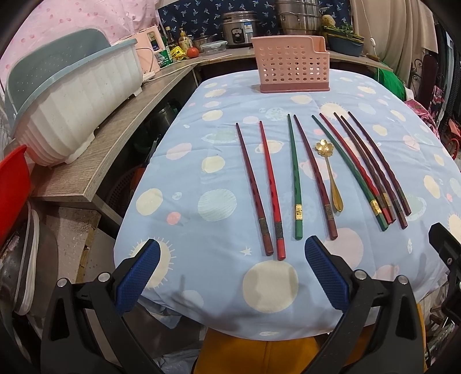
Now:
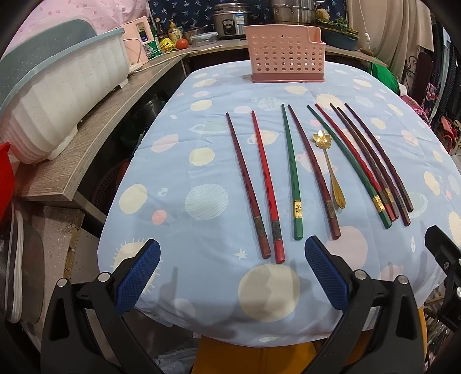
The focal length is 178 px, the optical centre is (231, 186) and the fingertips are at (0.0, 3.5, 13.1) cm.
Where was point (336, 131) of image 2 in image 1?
[338, 140]
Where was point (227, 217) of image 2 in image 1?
[234, 219]
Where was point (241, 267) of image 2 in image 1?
[246, 263]
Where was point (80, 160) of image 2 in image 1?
[99, 165]
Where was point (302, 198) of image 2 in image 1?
[303, 202]
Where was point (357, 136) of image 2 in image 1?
[358, 143]
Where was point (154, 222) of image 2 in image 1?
[168, 223]
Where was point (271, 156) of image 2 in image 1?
[276, 164]
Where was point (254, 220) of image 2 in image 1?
[259, 221]
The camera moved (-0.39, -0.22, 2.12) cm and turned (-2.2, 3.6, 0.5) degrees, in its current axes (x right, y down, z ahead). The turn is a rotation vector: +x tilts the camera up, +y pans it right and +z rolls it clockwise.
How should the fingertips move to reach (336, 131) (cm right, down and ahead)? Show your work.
Match in image 1: (338, 140)
Lens distortion: large, but it has little effect on this depth
Corrected for the turn = (338, 140) rotated by (2.2, -3.6, -0.5) degrees = (324, 134)
Shift in x = 324 − 336 = -12 px
Pixels from centre = 324 − 231 = 93 px
Depth = (focal length × move right − pixels from centre × move ahead) ÷ shift = (178 × (-0.39) − 93 × 2.12) ÷ (-12) = (-69.42 − 197.16) ÷ (-12) = -266.58 ÷ (-12) = 22.2 cm
Right of the camera ≈ 15.8 cm
Down from the camera ≈ -8.2 cm
Offset = (right, down, depth) − fingertips = (15.8, -8.2, 22.2) − (0.0, 3.5, 13.1) = (15.8, -11.7, 9.1) cm
Would closing now pinch that exact spot? no
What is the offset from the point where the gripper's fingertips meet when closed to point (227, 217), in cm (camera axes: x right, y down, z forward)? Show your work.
Match in image 1: (234, 219)
Lens distortion: small
Corrected for the turn = (234, 219) rotated by (2.2, -3.6, -0.5) degrees = (223, 212)
Shift in y = 212 − 217 = -5 px, too small to triangulate
Depth ≈ 17.4 cm
Right of the camera = (x − centre x) × depth ÷ focal length = (227 − 231) × 17.4 ÷ 178 = -0.4 cm
Down from the camera = (y − centre y) × depth ÷ focal length = (217 − 186) × 17.4 ÷ 178 = 3.0 cm
Offset = (right, down, depth) − fingertips = (-0.4, 3.0, 17.4) − (0.0, 3.5, 13.1) = (-0.4, -0.5, 4.3) cm
Would closing now pinch that exact spot? no
